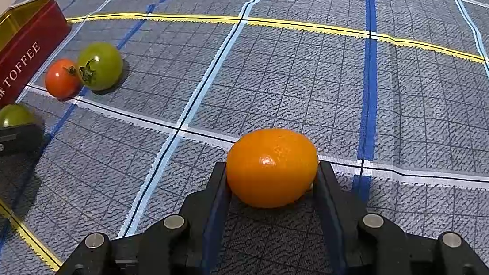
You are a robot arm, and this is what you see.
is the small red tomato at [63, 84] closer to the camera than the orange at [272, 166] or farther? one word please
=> farther
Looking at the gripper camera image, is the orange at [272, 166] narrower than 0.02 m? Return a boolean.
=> false
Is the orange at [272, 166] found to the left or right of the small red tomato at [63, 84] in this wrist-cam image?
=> right
